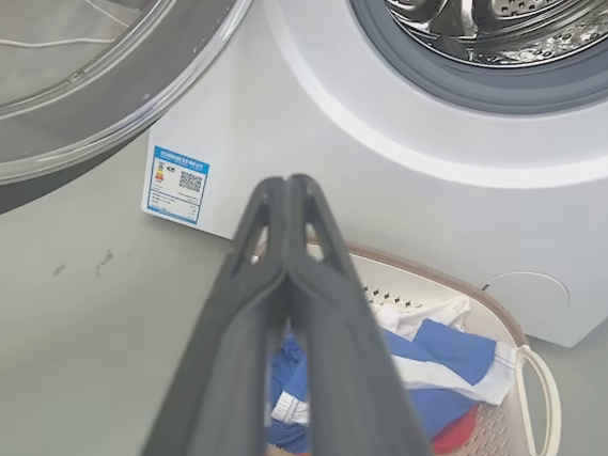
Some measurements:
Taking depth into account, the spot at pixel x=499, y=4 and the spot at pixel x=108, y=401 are 77.6 centimeters apart.
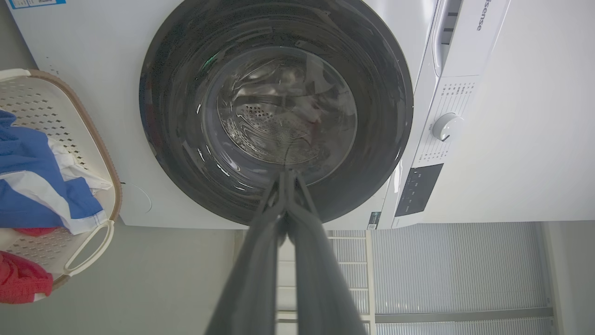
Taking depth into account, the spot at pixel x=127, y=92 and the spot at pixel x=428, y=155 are 62.6 centimeters apart.
